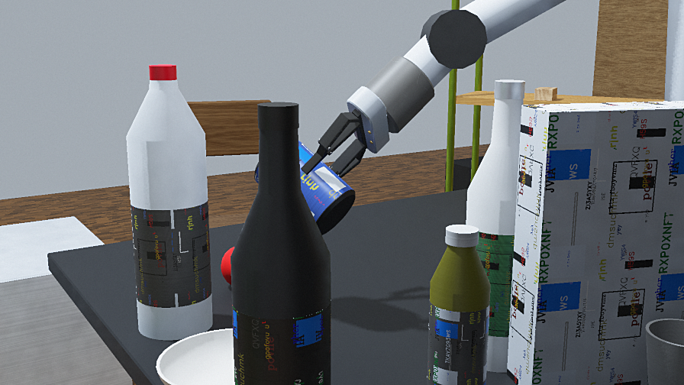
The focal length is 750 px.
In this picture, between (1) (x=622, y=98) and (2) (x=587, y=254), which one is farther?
(1) (x=622, y=98)

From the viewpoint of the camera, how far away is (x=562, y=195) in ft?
2.249

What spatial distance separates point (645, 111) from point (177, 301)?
0.535 metres

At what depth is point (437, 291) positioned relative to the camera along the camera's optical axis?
682mm

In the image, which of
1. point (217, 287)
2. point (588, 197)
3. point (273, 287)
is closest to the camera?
point (273, 287)

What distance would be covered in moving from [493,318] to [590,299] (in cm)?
10.3

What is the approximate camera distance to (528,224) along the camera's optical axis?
2.343ft

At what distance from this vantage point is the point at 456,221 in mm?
1376

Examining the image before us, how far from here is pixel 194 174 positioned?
83.6 centimetres

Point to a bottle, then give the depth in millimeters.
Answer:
(459, 312), 675 millimeters

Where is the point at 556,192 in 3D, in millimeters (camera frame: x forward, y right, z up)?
(683, 196, 0)

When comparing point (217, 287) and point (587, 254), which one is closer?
point (587, 254)

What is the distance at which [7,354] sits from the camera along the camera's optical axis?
5.563ft

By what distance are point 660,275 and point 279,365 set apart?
1.324 ft

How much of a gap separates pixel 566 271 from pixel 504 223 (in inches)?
3.09

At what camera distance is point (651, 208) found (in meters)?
0.710

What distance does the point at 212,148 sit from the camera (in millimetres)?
2484

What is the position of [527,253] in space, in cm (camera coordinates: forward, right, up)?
(72.0, 17.9, -5.9)
